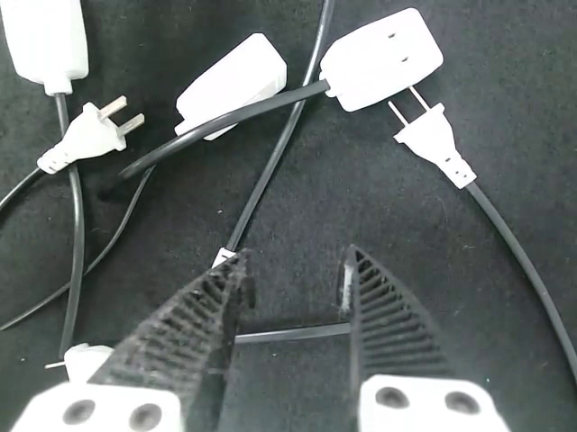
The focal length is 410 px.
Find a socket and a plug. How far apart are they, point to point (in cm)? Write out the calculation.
Socket: pixel (383, 58), depth ≈ 17.6 cm
Plug: pixel (435, 137), depth ≈ 18.7 cm
Gap in the image plane ≈ 4.1 cm
Depth gap = 18.7 − 17.6 = 1.1 cm
Distance = √(gap in the image plane² + depth gap²) = √(4.1² + 1.1²) = 4.2 cm
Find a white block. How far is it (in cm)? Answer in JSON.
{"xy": [233, 85], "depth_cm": 17.4}
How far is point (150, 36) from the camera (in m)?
0.20
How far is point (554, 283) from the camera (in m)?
0.20
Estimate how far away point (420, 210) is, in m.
0.20
